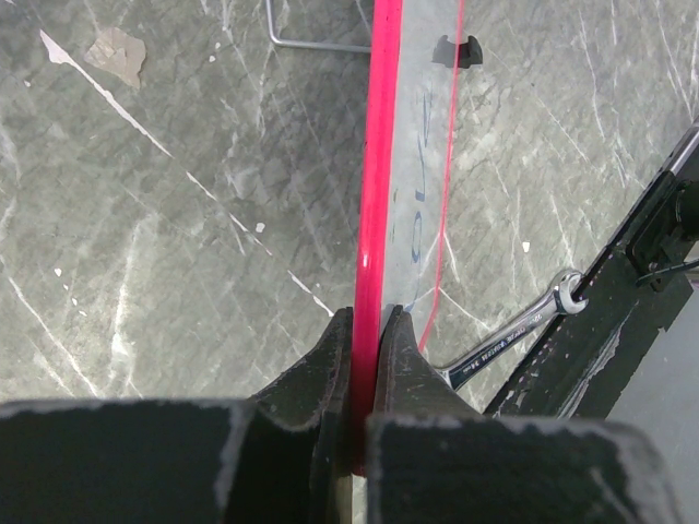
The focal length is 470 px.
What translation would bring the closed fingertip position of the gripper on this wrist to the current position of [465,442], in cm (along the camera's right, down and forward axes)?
(0.0, -0.5, -11.6)

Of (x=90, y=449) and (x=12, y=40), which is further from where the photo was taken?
(x=12, y=40)

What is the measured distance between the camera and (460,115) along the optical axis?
15.92 inches

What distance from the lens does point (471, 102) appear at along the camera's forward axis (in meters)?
0.407

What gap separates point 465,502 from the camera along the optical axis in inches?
1.21

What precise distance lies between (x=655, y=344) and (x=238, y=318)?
1.458 feet

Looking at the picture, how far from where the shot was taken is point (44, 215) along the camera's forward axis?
0.305 m

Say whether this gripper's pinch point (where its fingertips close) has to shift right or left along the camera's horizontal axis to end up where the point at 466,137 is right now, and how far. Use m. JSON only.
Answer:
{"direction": "right", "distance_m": 0.096}

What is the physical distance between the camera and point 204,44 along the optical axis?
1.091 ft

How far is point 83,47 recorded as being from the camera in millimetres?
310

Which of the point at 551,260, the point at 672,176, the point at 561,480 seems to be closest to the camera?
the point at 561,480

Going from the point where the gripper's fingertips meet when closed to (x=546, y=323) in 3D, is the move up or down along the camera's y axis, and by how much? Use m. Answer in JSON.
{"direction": "down", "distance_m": 0.041}

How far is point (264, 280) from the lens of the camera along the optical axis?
0.350 metres

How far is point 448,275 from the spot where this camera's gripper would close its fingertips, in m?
0.265

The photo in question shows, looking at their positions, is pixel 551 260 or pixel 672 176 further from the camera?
pixel 672 176

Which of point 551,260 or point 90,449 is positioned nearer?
point 90,449

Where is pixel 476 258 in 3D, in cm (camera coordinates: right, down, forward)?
(11.4, -0.3, 41.2)

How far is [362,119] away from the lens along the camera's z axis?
1.222 ft

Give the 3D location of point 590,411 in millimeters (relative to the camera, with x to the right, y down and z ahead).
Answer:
(244, 151, 454)

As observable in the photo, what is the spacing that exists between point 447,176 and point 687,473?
471mm

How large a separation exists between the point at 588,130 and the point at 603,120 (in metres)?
0.025

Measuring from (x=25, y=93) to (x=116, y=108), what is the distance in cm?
4.8

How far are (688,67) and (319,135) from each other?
0.459m

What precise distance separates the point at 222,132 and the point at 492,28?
0.849 feet

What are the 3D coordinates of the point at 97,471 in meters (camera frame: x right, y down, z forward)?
(-0.017, 0.015, 0.034)

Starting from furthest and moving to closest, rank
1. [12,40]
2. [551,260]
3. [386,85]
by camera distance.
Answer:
[551,260], [12,40], [386,85]

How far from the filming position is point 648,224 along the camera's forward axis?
0.474m
